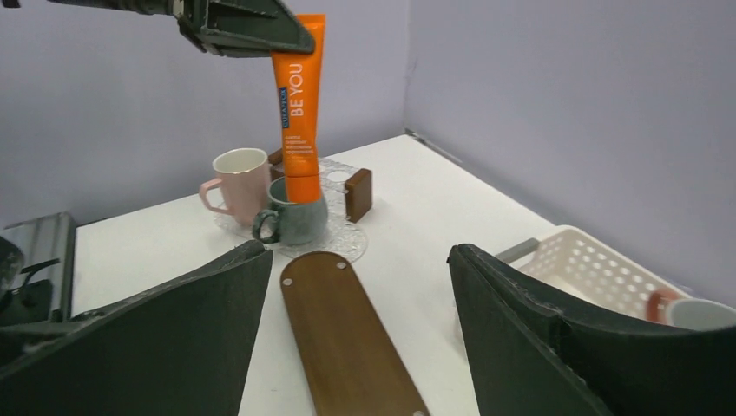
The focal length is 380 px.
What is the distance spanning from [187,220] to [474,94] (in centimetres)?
58.9

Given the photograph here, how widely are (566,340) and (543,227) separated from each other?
616 mm

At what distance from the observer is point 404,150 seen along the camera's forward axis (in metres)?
0.86

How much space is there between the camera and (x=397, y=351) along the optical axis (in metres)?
0.44

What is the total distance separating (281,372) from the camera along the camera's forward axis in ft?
1.38

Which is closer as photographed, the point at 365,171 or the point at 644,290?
the point at 644,290

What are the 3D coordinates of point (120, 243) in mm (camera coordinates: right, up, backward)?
(-405, -61, -614)

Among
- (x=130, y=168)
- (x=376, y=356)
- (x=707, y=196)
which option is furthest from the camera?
(x=130, y=168)

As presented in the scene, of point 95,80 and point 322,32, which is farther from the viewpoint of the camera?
point 95,80

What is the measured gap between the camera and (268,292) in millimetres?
517

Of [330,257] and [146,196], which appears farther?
[146,196]

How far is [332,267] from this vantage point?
51.8 centimetres

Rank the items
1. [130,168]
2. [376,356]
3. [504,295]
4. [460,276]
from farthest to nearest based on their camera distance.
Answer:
1. [130,168]
2. [376,356]
3. [460,276]
4. [504,295]

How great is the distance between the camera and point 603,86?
1.697 ft

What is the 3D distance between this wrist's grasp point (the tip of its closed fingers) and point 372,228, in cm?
48.1

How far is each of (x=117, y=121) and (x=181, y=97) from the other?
114mm

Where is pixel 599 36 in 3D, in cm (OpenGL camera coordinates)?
(31.7, 23.0, -50.2)

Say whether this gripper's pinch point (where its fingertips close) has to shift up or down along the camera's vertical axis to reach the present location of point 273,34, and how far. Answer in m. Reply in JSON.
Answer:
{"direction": "up", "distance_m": 0.149}

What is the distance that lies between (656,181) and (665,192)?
0.058ft

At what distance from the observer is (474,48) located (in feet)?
2.29

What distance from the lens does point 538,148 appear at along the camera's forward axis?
643 mm

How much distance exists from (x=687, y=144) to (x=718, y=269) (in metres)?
0.16

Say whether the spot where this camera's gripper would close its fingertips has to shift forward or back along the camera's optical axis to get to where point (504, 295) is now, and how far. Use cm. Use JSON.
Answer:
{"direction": "back", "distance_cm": 5.5}

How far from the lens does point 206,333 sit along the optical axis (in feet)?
0.29

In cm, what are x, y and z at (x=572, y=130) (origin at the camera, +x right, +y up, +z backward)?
(32.2, 11.8, -57.8)

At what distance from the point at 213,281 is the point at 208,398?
29 mm

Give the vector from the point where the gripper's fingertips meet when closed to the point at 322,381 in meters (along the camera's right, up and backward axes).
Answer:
(-0.041, -0.162, -0.234)
